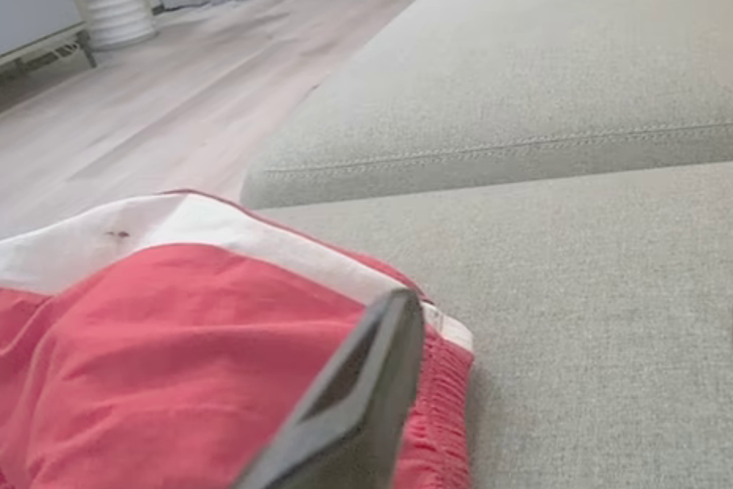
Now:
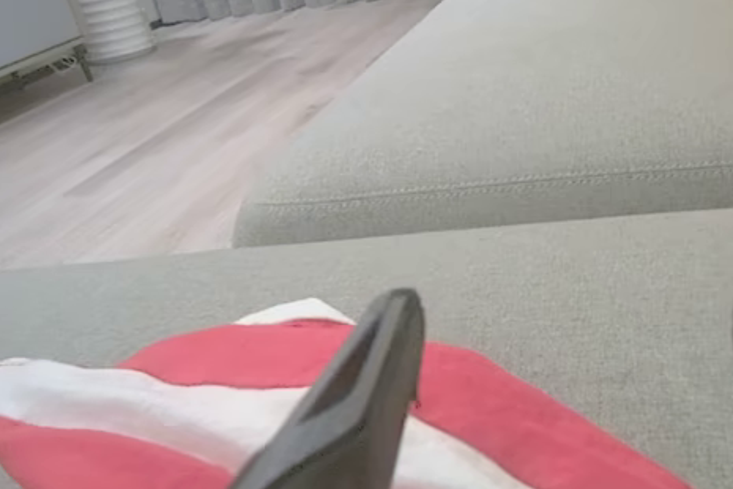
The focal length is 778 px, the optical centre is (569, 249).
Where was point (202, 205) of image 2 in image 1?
[208, 186]
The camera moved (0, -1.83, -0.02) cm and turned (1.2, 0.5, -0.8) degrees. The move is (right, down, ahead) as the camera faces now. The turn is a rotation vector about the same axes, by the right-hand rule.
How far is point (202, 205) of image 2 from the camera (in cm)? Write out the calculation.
Same point in image 1: (208, 186)
Lens distortion: small
Without the rotation = (208, 186) rotated by (-1.2, -0.5, 0.8) degrees = (201, 197)
Parallax in y = 197 - 205 = -8 px, too small to triangulate
Estimated depth ~ 162.9 cm
